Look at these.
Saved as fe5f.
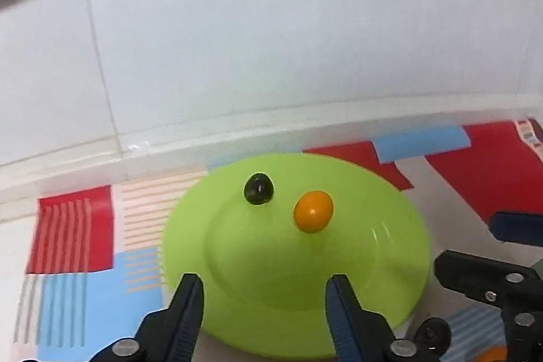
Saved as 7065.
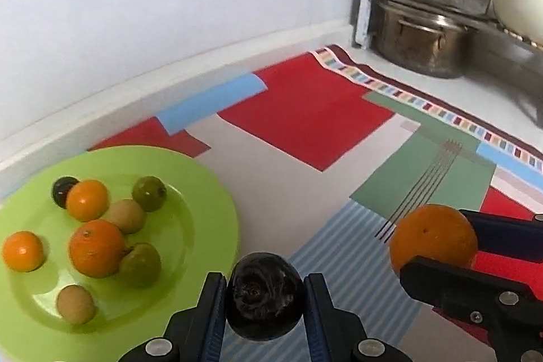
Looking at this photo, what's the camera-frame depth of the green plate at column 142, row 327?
Its depth is about 18.8 cm.
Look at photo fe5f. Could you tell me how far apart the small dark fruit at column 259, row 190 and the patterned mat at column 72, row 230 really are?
About 18.3 cm apart.
